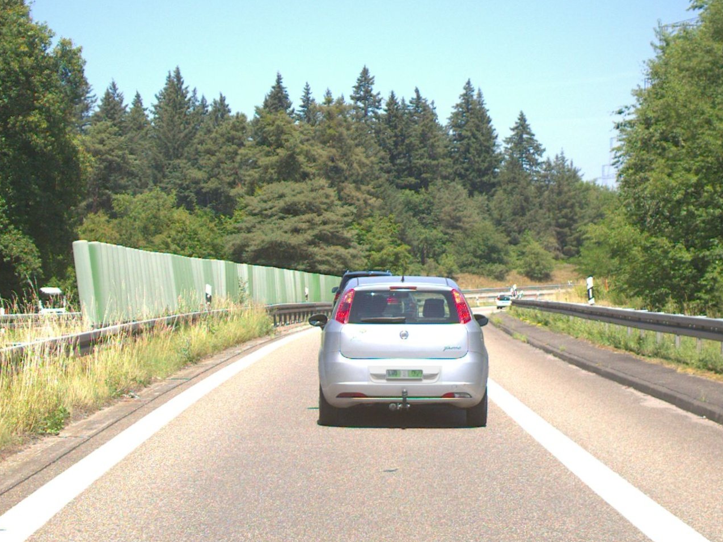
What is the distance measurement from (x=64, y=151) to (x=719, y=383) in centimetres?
5221

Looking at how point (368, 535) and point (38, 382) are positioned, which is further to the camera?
point (38, 382)

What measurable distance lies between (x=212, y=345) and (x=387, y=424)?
551 inches

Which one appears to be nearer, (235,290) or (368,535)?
(368,535)

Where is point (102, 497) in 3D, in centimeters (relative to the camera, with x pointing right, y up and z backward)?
(-174, -151, -1304)

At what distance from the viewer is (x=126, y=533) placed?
36.7ft

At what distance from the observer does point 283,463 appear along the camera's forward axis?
15.6m

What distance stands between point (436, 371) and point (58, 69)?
57.1 m

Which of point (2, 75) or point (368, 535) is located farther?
point (2, 75)

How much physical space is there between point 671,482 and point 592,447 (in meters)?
2.76

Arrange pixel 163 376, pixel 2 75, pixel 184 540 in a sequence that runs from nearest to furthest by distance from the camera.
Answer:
1. pixel 184 540
2. pixel 163 376
3. pixel 2 75

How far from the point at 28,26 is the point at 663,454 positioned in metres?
58.9

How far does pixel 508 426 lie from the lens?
18801 mm

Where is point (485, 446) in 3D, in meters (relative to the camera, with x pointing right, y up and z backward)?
(1.10, -1.54, -17.18)

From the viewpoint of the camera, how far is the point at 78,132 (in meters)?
74.0

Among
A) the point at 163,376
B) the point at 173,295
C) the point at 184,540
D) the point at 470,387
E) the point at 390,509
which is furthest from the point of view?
the point at 173,295

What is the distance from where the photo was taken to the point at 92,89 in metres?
73.5

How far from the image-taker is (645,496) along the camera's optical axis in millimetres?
13400

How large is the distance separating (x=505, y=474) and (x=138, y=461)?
2.93 m

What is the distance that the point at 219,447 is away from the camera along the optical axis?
16826mm

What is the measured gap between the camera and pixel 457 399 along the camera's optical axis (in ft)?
57.9

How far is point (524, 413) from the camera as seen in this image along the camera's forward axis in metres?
21.5

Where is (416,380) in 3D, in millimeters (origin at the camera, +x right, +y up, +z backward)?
(502, -991, -17762)
